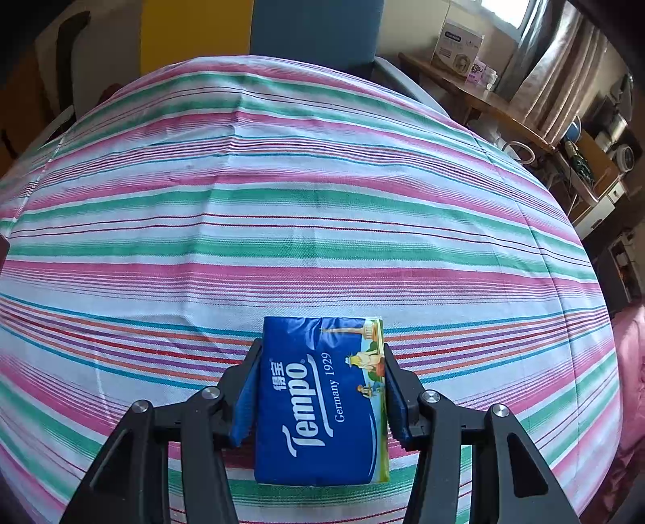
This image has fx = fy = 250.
**What's the depth to the spot at <177, 361>? I need it in metres.**
0.108 meters

**camera to the spot at <270, 256> distance pls
I need it in metres.**
0.144 meters

**What's farther from the viewpoint: the spot at <489, 133> or the spot at <425, 408>?**
the spot at <489, 133>

**Please tell me whether the spot at <344, 129> or the spot at <360, 465> is farther from the camera.**
the spot at <344, 129>

**Estimate the camera's range to the spot at <193, 405>. I need it in metres.**
0.067 meters

